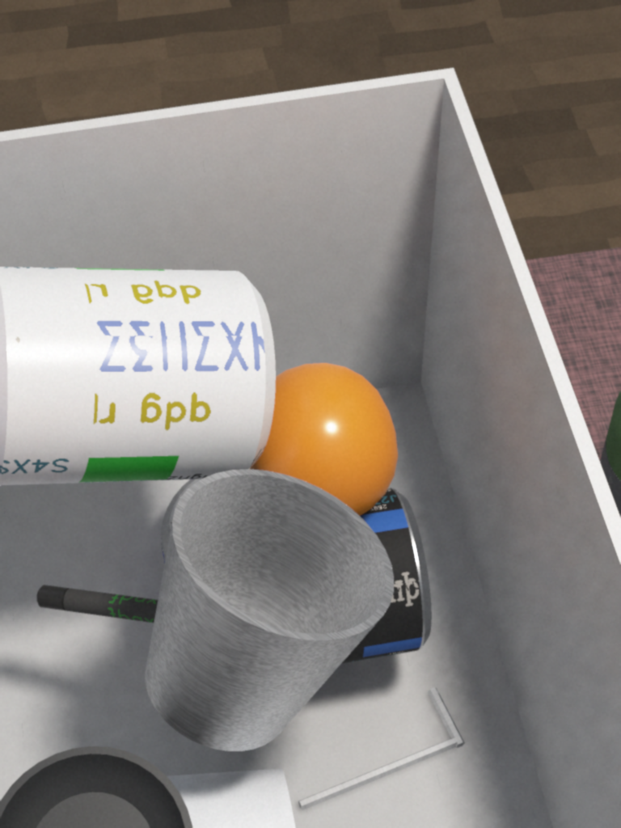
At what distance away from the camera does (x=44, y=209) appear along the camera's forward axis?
2.154 feet

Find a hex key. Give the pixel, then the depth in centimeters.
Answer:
(396,764), 68.1 centimeters

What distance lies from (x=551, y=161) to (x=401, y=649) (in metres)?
1.49

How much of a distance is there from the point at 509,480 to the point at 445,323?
0.366ft

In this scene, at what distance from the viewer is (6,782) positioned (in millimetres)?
683

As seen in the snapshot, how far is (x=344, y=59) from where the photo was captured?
216.6 centimetres

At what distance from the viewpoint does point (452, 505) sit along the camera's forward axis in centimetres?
76.7

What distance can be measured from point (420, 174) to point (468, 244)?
0.187 feet

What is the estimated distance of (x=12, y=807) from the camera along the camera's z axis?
1.870ft

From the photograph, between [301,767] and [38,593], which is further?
[301,767]

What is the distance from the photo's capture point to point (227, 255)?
0.70 m

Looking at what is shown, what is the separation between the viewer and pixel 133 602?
0.62 meters

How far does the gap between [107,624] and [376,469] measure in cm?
19.4

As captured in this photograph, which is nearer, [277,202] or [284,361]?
[277,202]

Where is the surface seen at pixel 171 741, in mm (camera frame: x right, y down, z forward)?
(-65, 153, 693)

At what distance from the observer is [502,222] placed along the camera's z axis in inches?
23.19

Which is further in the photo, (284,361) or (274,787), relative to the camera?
(284,361)

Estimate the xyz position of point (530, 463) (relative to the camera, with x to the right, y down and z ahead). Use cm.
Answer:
(8.9, 2.0, 59.8)
